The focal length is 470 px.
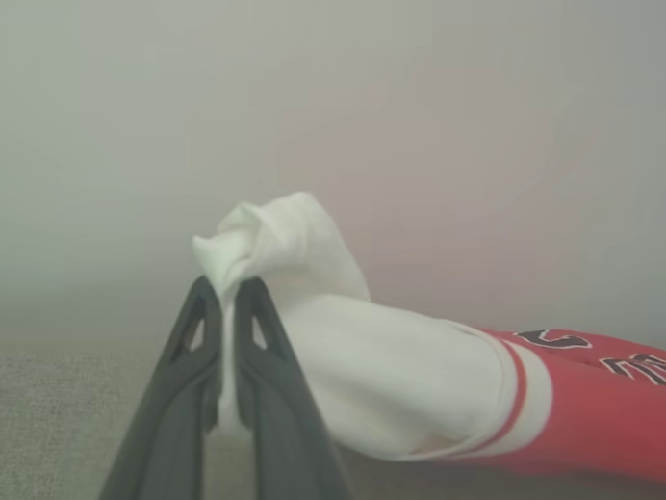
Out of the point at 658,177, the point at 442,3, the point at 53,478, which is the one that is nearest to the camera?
the point at 53,478

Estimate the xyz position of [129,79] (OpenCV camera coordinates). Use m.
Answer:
(-0.130, -0.110, 0.284)

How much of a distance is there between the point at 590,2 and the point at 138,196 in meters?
0.33

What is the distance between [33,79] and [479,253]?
0.36 meters

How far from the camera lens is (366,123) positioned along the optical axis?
0.34m

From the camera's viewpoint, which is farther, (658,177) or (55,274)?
(658,177)

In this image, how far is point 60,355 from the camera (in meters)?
0.22

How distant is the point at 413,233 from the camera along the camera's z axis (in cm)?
39.2

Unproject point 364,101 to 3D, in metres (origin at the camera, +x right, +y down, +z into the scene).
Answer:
(0.020, -0.100, 0.327)

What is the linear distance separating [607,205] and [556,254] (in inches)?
2.10

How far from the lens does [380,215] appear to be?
377 mm

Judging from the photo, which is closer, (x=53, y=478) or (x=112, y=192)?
(x=53, y=478)

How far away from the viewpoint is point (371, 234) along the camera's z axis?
1.264 ft

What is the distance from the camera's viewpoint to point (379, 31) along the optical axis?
305 millimetres

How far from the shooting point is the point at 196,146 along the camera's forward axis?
0.32m

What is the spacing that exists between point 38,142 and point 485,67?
1.003ft

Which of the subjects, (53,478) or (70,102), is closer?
(53,478)

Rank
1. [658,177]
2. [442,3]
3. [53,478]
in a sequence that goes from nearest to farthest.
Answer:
[53,478] < [442,3] < [658,177]

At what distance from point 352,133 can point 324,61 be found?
2.10 inches

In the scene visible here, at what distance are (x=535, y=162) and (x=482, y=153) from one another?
4.4 centimetres

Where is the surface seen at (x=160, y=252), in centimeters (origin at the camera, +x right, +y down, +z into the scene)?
(-13.6, 0.2, 35.3)

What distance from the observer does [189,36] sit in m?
0.28

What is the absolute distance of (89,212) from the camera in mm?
323
